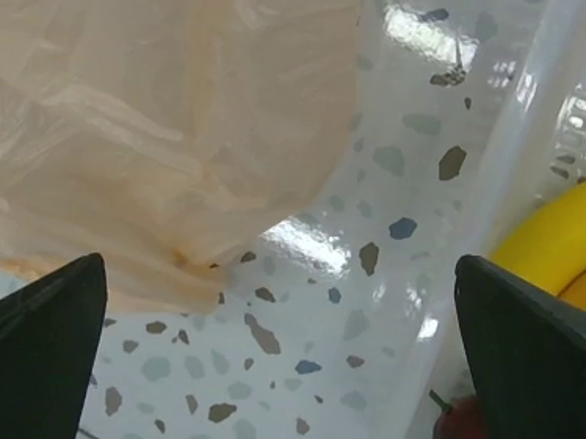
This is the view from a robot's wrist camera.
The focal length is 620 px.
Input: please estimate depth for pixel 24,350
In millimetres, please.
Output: The camera is separated from pixel 24,350 by 102 millimetres.
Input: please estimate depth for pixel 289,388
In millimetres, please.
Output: The camera is separated from pixel 289,388 by 385 millimetres.
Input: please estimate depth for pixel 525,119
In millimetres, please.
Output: The camera is separated from pixel 525,119 by 232 millimetres.
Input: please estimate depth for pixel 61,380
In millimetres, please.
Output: The camera is separated from pixel 61,380 by 120 millimetres.
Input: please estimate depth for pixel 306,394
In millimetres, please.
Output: The camera is separated from pixel 306,394 by 384 millimetres.
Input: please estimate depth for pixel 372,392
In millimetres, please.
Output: The camera is separated from pixel 372,392 by 377 millimetres.
